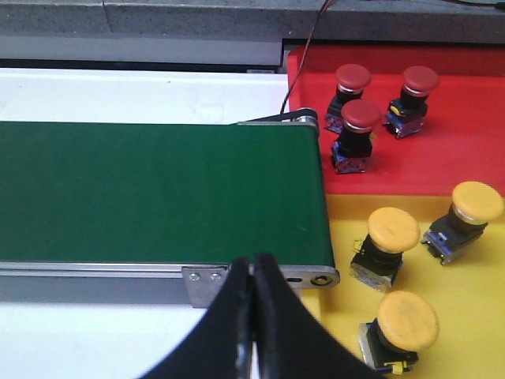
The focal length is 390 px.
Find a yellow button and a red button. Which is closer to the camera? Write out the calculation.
Yellow button: pixel (407, 320), depth ≈ 24.6 cm
Red button: pixel (353, 76), depth ≈ 41.2 cm
Depths: 24.6 < 41.2
Answer: yellow button
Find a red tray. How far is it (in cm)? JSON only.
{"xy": [458, 146], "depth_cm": 45.3}
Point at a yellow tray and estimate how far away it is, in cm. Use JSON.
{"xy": [465, 290], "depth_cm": 34.0}
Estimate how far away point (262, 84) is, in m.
0.531
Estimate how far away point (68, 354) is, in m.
0.308
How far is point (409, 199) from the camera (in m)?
0.370
